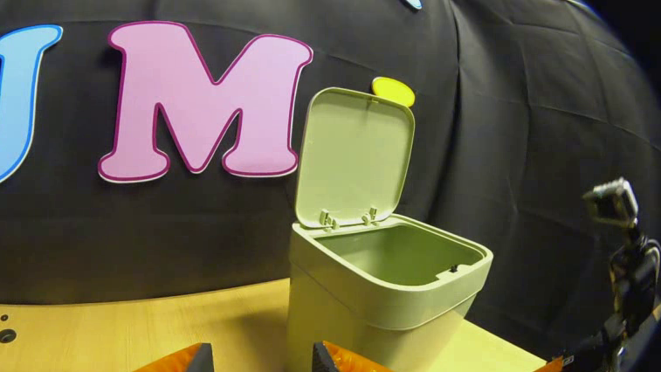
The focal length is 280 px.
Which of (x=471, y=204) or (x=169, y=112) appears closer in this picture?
(x=169, y=112)

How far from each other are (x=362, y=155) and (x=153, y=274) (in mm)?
438

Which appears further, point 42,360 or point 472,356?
point 472,356

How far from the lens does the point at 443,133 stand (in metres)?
0.83

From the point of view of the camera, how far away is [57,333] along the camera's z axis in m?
0.25

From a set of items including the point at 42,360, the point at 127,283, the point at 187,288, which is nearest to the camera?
the point at 42,360

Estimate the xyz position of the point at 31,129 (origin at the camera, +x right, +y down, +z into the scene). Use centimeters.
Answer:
(-40.3, -12.0, 21.8)

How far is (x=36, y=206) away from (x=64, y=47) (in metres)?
0.29

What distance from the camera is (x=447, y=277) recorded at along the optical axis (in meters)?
0.23

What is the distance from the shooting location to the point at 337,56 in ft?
1.72

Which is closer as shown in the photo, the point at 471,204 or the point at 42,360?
the point at 42,360

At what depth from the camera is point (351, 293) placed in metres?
0.23

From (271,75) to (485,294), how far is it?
36.89 inches

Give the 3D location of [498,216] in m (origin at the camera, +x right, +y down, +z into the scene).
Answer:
(0.558, 0.083, 0.798)

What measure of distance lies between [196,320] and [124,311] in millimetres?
155

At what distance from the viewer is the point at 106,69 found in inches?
11.03

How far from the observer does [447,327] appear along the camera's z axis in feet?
0.85

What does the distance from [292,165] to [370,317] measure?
368 mm

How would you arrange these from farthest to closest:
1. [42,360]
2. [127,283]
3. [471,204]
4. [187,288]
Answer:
1. [471,204]
2. [187,288]
3. [127,283]
4. [42,360]

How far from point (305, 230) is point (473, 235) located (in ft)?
2.40

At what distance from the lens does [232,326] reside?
1.426ft

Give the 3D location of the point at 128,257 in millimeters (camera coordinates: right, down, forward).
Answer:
(-345, 134, 378)

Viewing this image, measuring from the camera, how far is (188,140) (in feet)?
1.28
